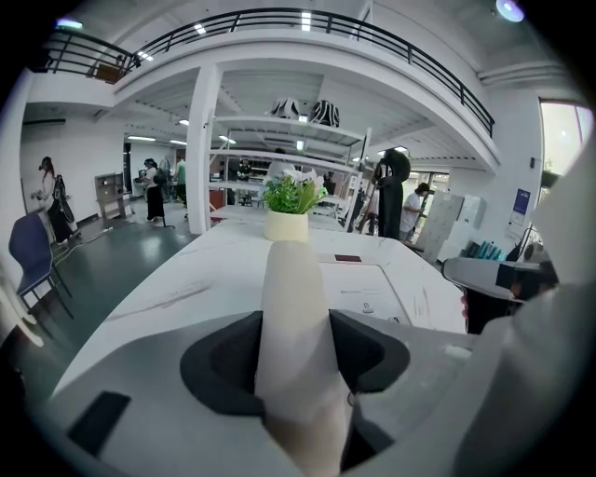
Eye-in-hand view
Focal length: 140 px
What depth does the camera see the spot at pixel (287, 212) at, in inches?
13.9
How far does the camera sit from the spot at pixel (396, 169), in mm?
538
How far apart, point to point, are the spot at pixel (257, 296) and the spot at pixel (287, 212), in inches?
8.7
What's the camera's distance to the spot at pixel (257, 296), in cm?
19.7
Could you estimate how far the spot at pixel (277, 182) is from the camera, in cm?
33.7
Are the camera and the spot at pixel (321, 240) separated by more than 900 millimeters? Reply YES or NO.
NO
